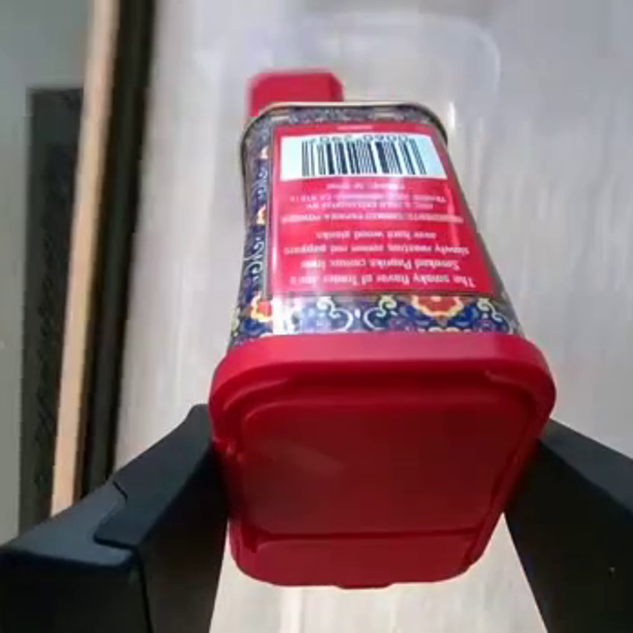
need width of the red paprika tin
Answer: Maybe 1.5in.
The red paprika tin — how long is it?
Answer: Somewhere around 3.6in.
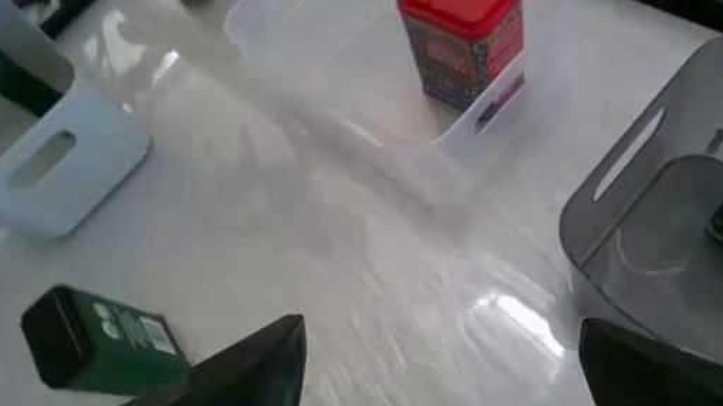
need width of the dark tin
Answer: Maybe 2.2in.
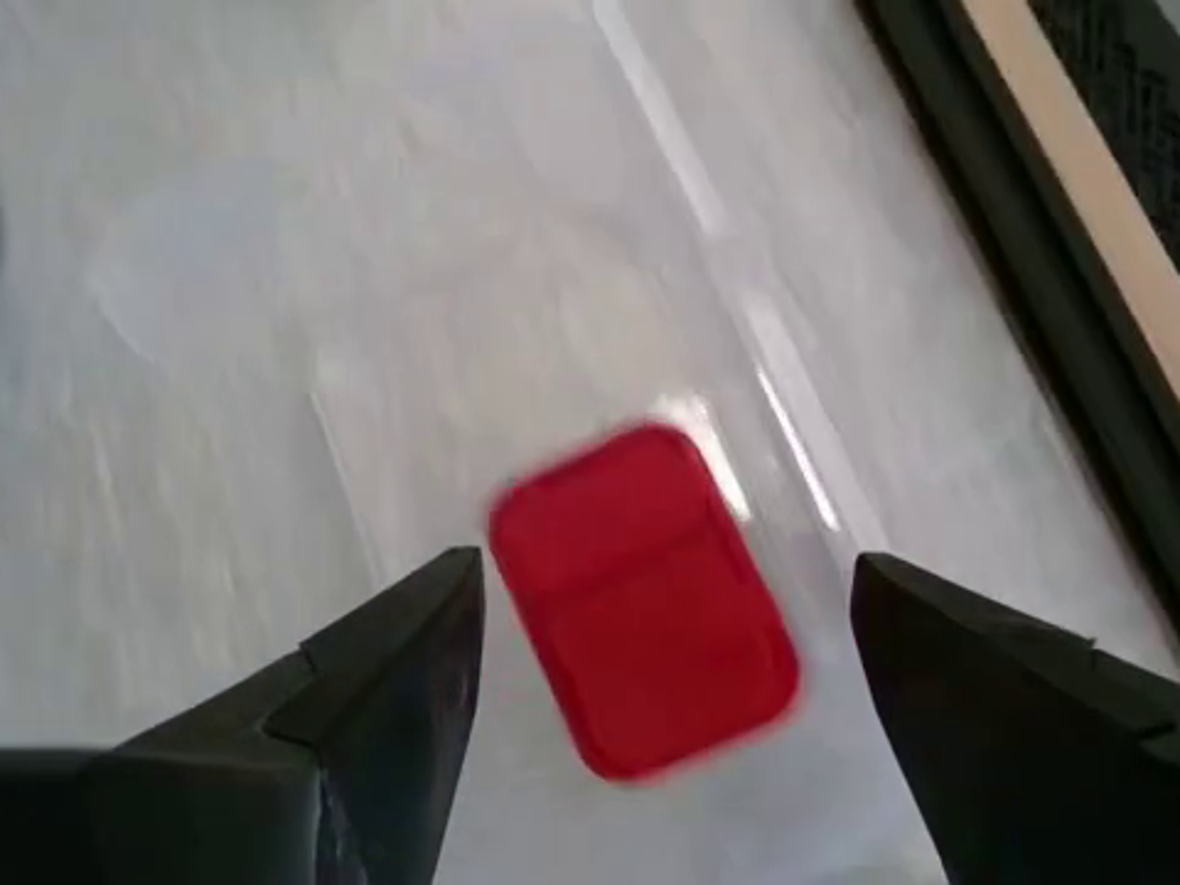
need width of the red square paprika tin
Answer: Maybe 1.8in.
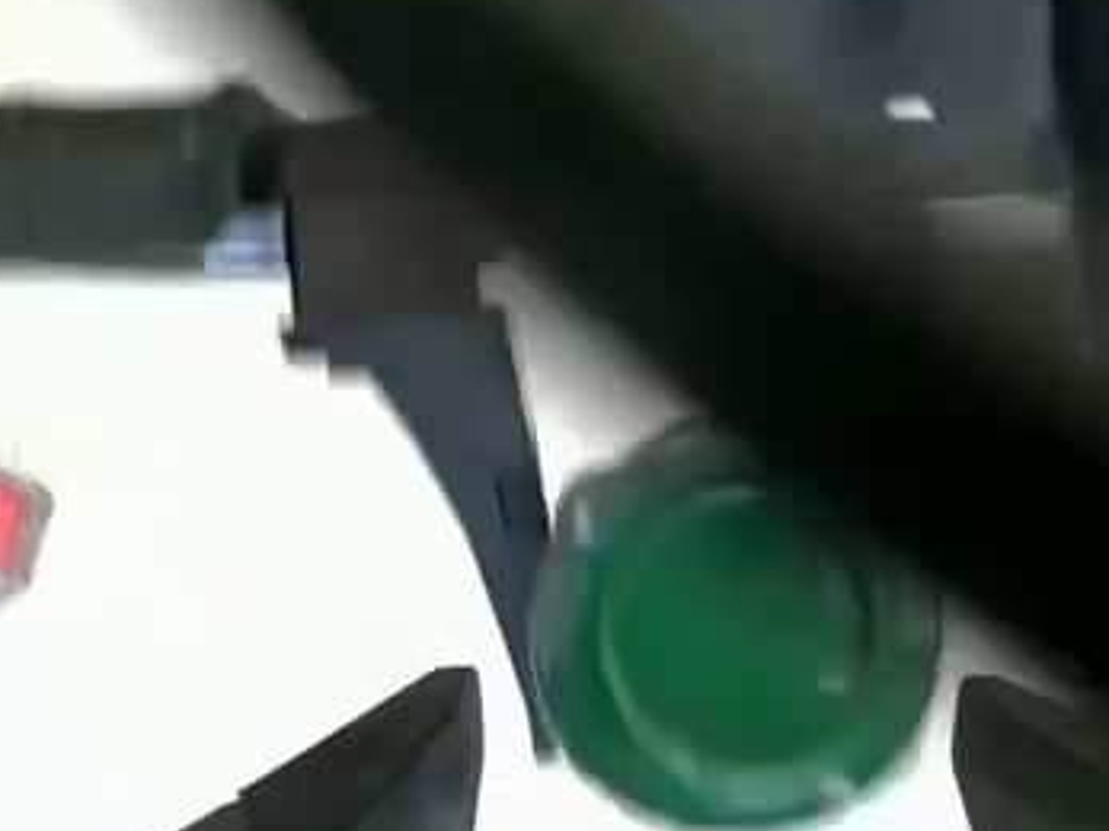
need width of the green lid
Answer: Maybe 1.8in.
